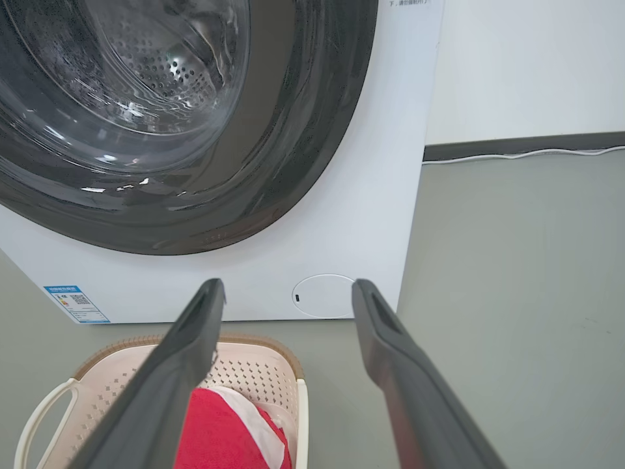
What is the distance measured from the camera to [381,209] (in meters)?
0.407

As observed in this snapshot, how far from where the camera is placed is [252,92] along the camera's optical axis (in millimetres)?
304

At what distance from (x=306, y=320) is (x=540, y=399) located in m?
0.357

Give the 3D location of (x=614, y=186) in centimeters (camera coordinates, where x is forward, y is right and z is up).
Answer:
(81.9, 72.3, 11.4)

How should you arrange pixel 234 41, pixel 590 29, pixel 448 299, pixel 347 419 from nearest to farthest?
1. pixel 234 41
2. pixel 347 419
3. pixel 448 299
4. pixel 590 29

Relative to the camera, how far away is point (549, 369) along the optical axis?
477 millimetres

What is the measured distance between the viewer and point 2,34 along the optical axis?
30.0 cm

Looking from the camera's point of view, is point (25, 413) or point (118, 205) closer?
point (118, 205)

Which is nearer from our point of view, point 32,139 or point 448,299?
point 32,139

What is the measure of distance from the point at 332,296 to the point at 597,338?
0.416 meters

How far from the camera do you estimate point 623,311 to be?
0.543 m

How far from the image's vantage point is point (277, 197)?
13.94 inches

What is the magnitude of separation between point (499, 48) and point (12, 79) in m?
0.979

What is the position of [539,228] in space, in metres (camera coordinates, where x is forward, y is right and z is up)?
(0.724, 0.483, 0.010)

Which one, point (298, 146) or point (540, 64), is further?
point (540, 64)

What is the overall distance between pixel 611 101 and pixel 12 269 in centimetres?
169.8

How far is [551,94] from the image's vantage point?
0.917 m

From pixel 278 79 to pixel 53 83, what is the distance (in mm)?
260

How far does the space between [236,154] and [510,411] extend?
485 mm

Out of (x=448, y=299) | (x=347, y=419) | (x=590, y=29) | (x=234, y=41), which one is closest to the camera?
(x=234, y=41)

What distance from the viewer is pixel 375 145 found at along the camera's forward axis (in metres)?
0.353

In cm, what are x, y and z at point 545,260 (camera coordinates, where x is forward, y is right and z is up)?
(64.9, 44.7, -5.2)

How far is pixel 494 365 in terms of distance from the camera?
0.487 metres
